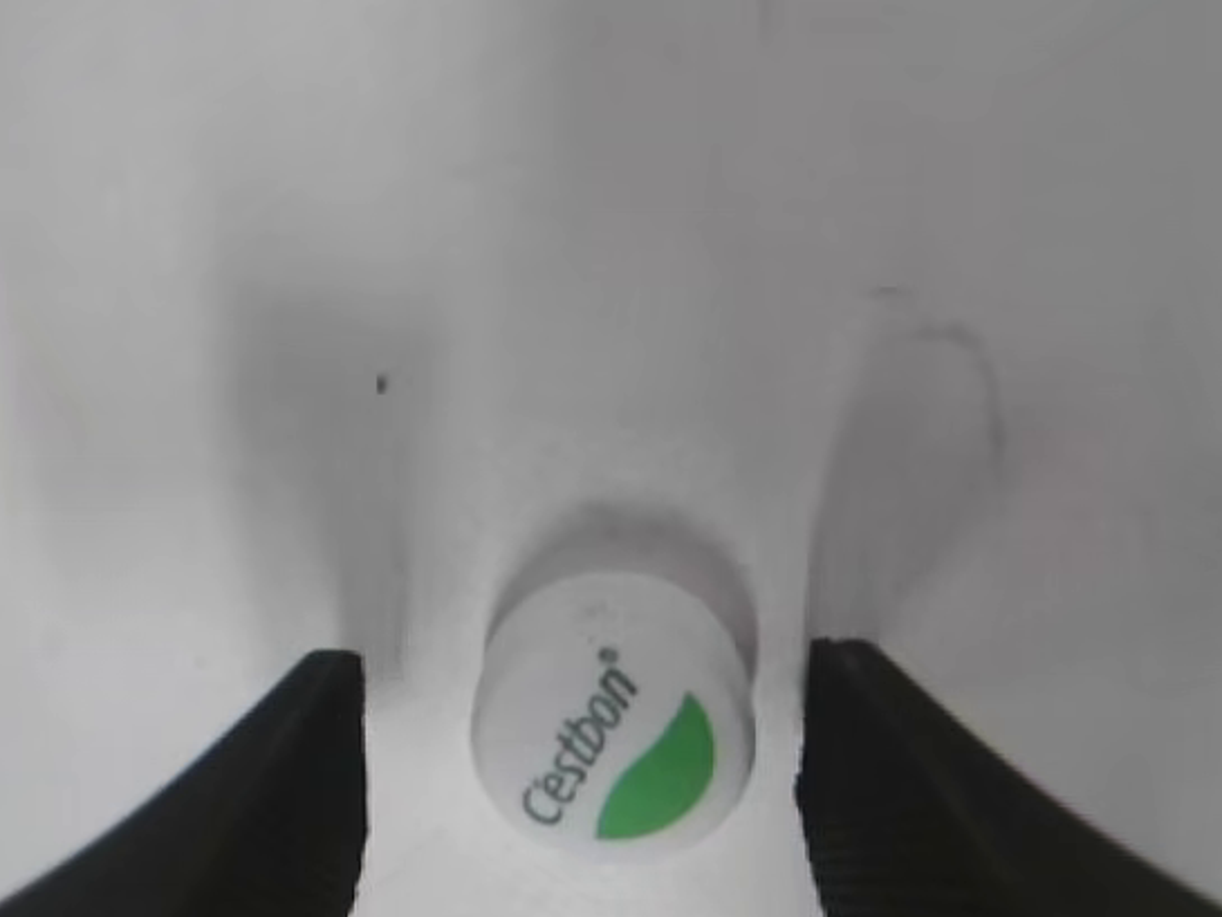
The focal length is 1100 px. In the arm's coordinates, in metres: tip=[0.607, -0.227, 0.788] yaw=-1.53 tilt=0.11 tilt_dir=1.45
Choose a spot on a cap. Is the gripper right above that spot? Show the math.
Cap: at (613, 732)
Going straight down, the gripper lands at: (586, 728)
Gap right in the image ≈ 0.003 m
Gap up in the image ≈ 0.006 m
Image right, in the arm's axes = (cos(yaw), sin(yaw)) = (cos(-1.53), sin(-1.53)) = (0.041, -0.999)
Image up, in the arm's axes = (-sin(yaw), cos(yaw)) = (0.999, 0.041)
Move = gap right × image right + gap up × image up = 0.003 × (0.041, -0.999) + 0.006 × (0.999, 0.041) = (0.006, -0.003) m
New position = tip + move = (0.607, -0.227) + (0.006, -0.003) = (0.613, -0.230) m
Length of the move = √(0.006² + (-0.003)²) = 0.007 m
Lined up (within 0.02 m)? 0.007 < 0.02, so yes
